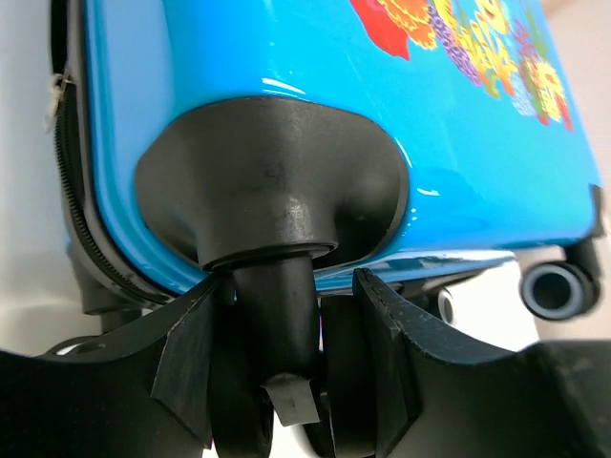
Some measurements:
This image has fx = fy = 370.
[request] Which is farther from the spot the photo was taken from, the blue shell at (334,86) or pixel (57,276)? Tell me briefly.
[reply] Pixel (57,276) is farther.
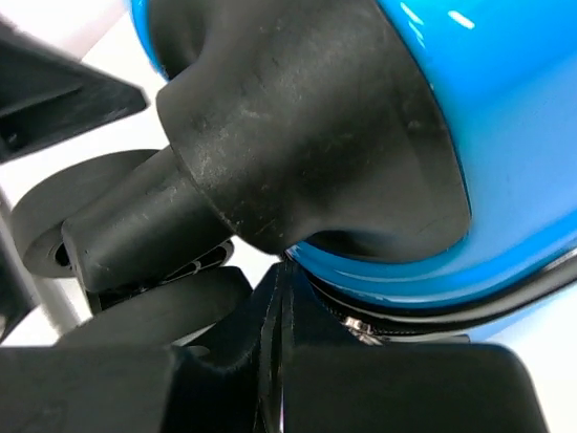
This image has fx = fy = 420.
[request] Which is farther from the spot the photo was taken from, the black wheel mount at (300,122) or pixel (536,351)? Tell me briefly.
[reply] Pixel (536,351) is farther.
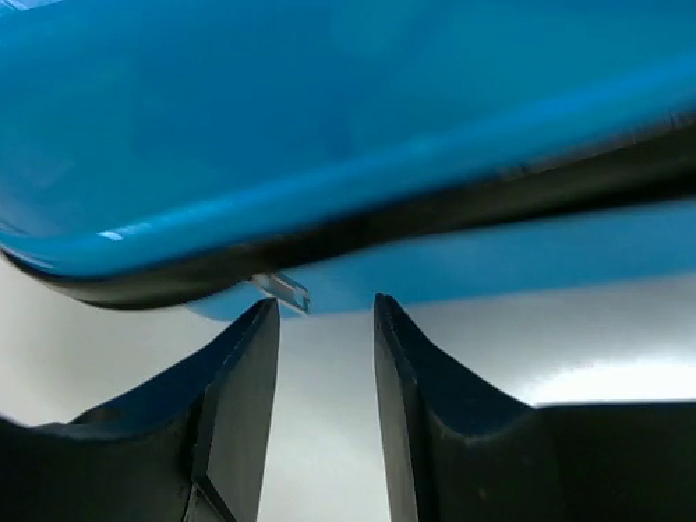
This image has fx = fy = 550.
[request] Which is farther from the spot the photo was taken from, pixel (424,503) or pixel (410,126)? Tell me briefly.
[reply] Pixel (410,126) is farther.
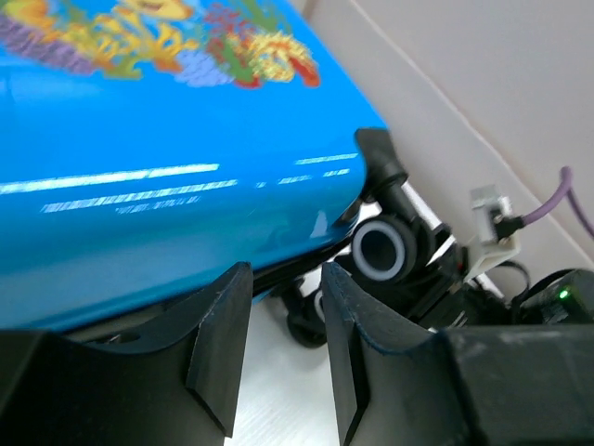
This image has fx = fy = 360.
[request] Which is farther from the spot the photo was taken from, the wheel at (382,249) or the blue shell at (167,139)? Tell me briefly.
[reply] The wheel is farther.
